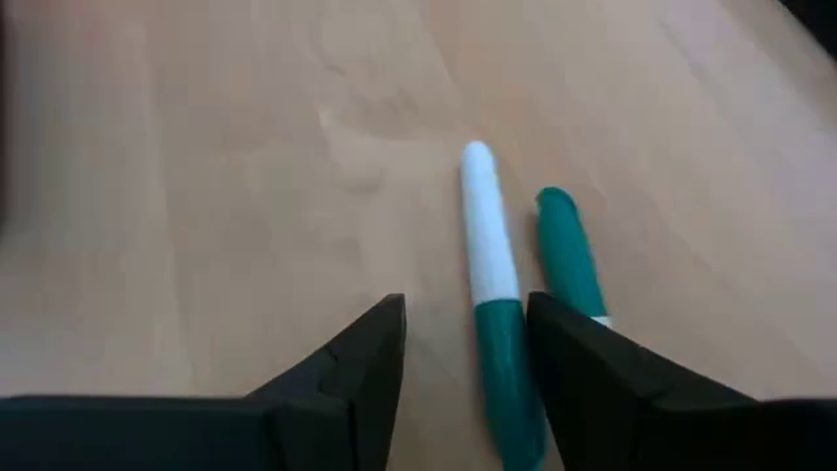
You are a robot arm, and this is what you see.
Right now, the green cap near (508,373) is 0.02 metres from the gripper tips.
